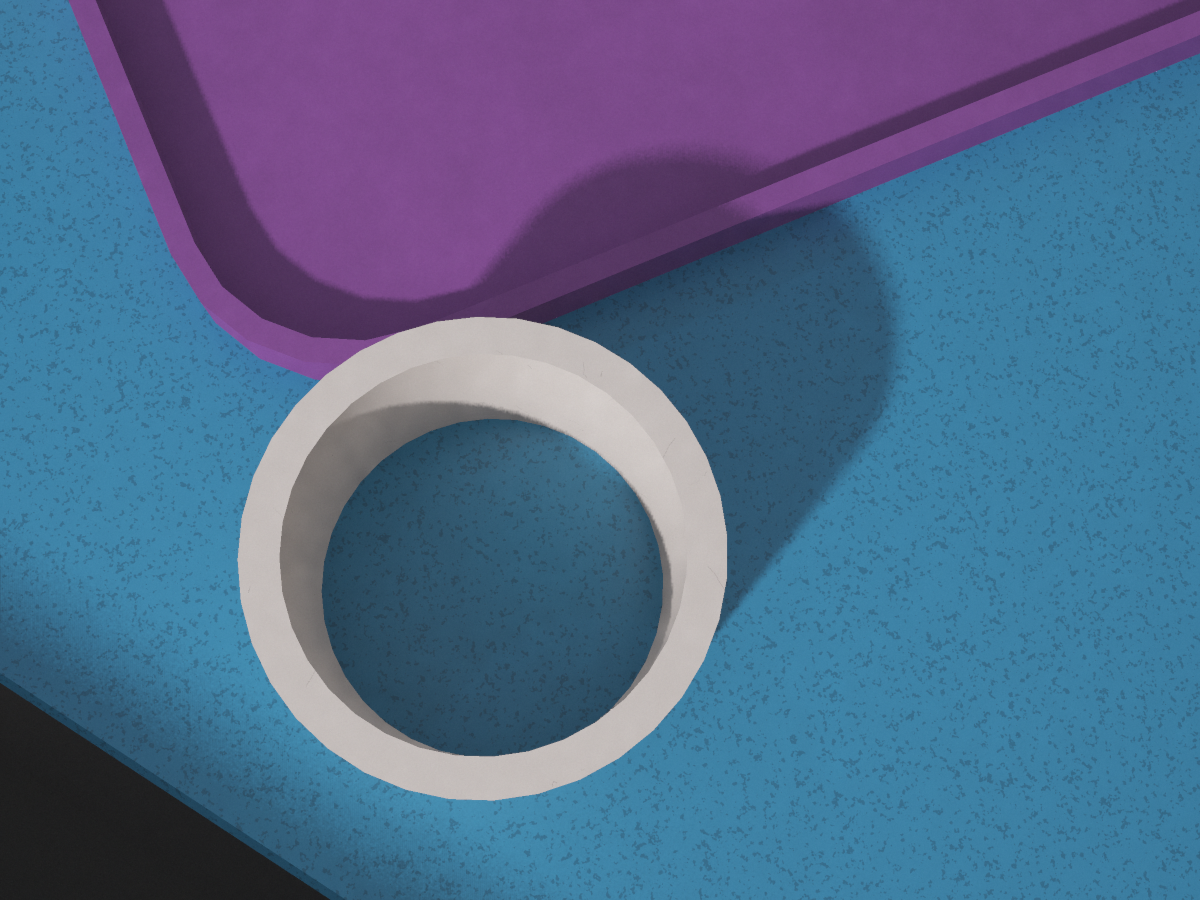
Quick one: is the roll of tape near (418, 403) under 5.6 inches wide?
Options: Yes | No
Yes
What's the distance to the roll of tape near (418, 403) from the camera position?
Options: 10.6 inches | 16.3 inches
10.6 inches
